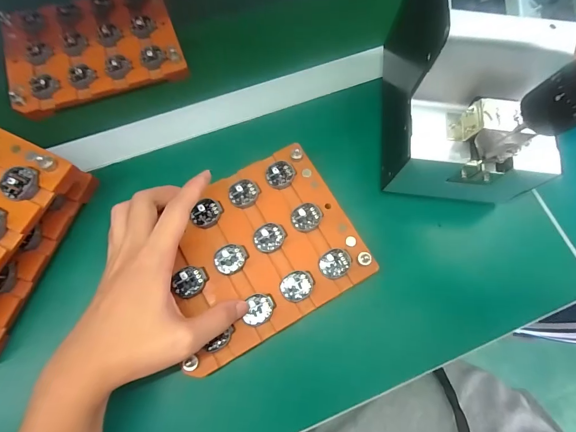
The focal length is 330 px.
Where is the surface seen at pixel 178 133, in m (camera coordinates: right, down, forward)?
(-0.127, -0.096, 0.379)

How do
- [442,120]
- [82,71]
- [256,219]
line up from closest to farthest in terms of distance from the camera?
[442,120]
[256,219]
[82,71]

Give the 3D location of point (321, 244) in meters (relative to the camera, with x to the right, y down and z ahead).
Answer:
(0.031, 0.026, 0.298)

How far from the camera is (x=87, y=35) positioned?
381 mm

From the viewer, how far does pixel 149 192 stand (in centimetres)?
27.4

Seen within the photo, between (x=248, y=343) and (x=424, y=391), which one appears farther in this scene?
(x=424, y=391)

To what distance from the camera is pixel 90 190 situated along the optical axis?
317mm

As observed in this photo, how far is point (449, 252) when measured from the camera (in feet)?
1.307

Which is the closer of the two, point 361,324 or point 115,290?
point 115,290

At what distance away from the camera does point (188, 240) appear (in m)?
0.297

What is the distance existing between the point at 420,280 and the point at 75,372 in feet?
1.214

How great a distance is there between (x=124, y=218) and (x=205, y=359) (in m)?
0.133

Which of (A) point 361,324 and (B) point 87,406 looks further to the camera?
(A) point 361,324

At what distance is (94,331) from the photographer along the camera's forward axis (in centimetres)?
21.4

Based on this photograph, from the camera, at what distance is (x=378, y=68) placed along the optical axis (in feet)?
1.157

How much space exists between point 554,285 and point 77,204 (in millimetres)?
485

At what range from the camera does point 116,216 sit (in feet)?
0.891

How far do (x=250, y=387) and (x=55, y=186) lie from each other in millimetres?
282

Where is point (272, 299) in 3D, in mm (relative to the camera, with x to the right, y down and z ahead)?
(-14, 72, 280)

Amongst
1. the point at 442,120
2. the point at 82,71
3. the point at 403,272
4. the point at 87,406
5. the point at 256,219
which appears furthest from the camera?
the point at 403,272

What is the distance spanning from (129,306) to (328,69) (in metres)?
0.305

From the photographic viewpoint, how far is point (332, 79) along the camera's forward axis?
0.356 meters

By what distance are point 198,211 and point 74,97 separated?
0.205 meters
